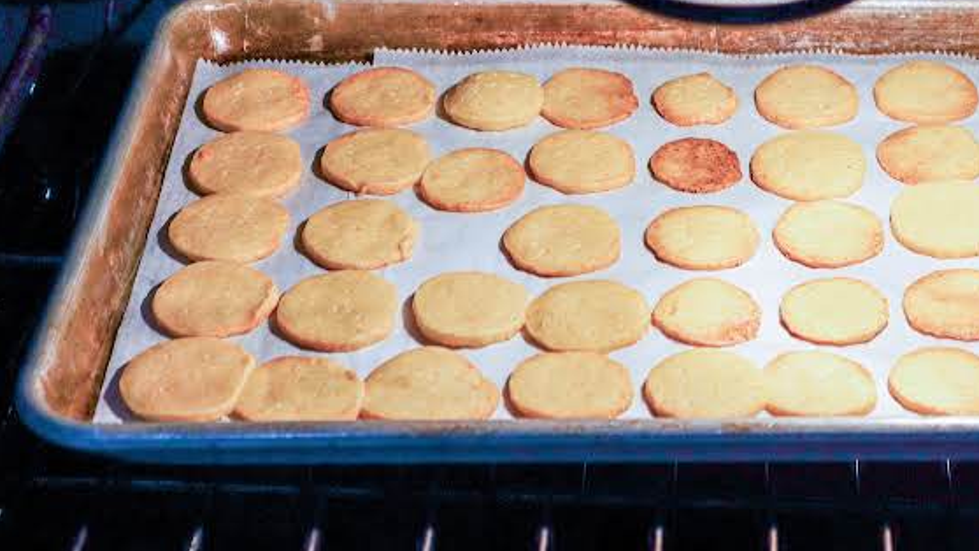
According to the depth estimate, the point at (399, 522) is 24.3 inches from the camera.
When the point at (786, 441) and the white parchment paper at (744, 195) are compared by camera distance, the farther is the white parchment paper at (744, 195).
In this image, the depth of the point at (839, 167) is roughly 26.6 inches.
